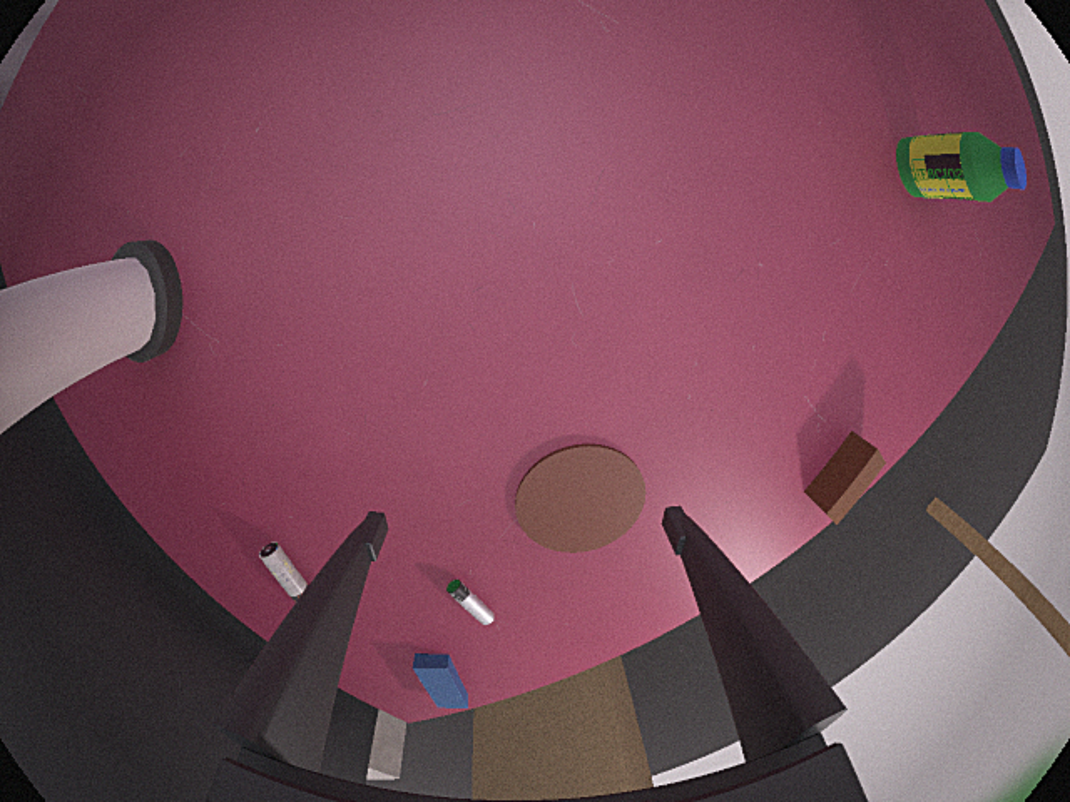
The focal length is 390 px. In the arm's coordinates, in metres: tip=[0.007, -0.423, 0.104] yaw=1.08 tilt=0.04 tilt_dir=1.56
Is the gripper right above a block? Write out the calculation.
Block: at (845, 477)
Spot straight below the gripper: (516, 398)
Error right in the picture ≈ 0.268 m
Error up in the picture ≈ -0.068 m
Picture right, in the arm's axes = (cos(yaw), sin(yaw)) = (cos(1.08), sin(1.08)) = (0.471, 0.882)
Picture up, in the arm's axes = (-sin(yaw), cos(yaw)) = (-0.882, 0.471)
Move = error right · picture right + error up · picture up = 0.268 · (0.471, 0.882) + (-0.068) · (-0.882, 0.471) = (0.186, 0.204) m
Target = tip + move = (0.007, -0.423) + (0.186, 0.204) = (0.193, -0.219) m
Distance to move = √(0.186² + 0.204²) = 0.276 m
Lined up (within 0.02 m)? 0.276 ≥ 0.02, so no
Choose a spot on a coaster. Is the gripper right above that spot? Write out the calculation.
Coaster: at (580, 498)
Spot straight below the gripper: (516, 398)
Error right in the picture ≈ 0.041 m
Error up in the picture ≈ -0.072 m
Picture right, in the arm's axes = (cos(yaw), sin(yaw)) = (cos(1.08), sin(1.08)) = (0.471, 0.882)
Picture up, in the arm's axes = (-sin(yaw), cos(yaw)) = (-0.882, 0.471)
Move = error right · picture right + error up · picture up = 0.041 · (0.471, 0.882) + (-0.072) · (-0.882, 0.471) = (0.083, 0.002) m
Target = tip + move = (0.007, -0.423) + (0.083, 0.002) = (0.090, -0.421) m
Distance to move = √(0.083² + 0.002²) = 0.083 m
Lined up (within 0.02 m)? 0.083 ≥ 0.02, so no
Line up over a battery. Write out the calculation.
Battery: at (470, 602)
Spot straight below the gripper: (516, 398)
Error right in the picture ≈ -0.043 m
Error up in the picture ≈ -0.168 m
Picture right, in the arm's axes = (cos(yaw), sin(yaw)) = (cos(1.08), sin(1.08)) = (0.471, 0.882)
Picture up, in the arm's axes = (-sin(yaw), cos(yaw)) = (-0.882, 0.471)
Move = error right · picture right + error up · picture up = -0.043 · (0.471, 0.882) + (-0.168) · (-0.882, 0.471) = (0.128, -0.117) m
Target = tip + move = (0.007, -0.423) + (0.128, -0.117) = (0.135, -0.540) m
Distance to move = √(0.128² + (-0.117)²) = 0.173 m
Lined up before moving (within 0.02 m)? 0.173 ≥ 0.02, so no
